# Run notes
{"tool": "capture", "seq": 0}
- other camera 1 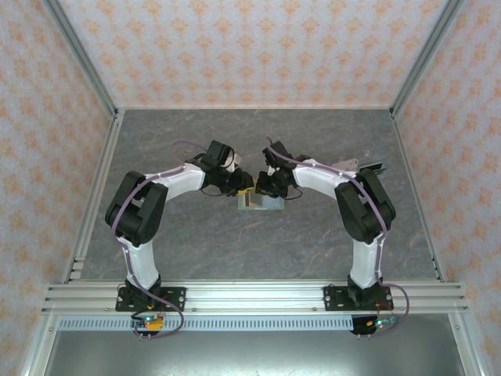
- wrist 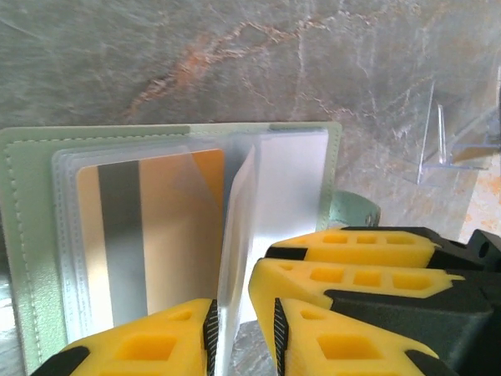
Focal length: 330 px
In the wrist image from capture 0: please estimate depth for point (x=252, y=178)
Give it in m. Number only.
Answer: 0.15
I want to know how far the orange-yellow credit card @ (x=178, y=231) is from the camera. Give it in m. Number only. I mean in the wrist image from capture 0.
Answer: 0.13
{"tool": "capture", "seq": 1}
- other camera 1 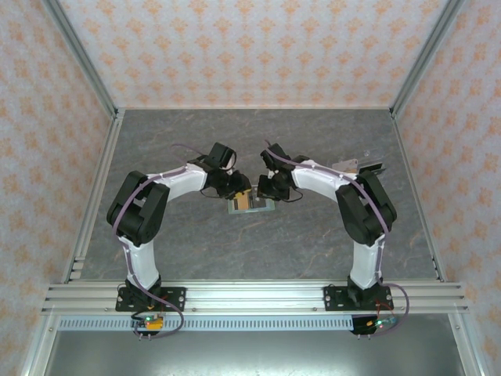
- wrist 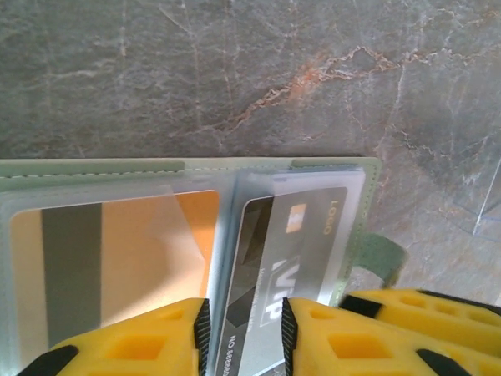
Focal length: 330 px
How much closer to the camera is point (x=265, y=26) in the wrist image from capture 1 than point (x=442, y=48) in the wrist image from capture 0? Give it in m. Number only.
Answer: 0.18
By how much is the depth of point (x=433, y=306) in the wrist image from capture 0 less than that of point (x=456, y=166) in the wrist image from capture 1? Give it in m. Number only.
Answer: 0.14
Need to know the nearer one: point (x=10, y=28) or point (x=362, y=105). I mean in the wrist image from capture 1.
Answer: point (x=10, y=28)
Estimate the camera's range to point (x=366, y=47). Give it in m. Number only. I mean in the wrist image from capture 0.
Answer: 0.19
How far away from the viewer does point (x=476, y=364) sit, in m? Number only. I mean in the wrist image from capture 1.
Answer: 0.10
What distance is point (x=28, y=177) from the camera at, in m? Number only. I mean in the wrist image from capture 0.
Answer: 0.09
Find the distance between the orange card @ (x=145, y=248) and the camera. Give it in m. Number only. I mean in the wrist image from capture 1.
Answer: 0.09
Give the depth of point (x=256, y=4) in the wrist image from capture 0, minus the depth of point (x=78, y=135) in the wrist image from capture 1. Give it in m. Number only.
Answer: 0.05
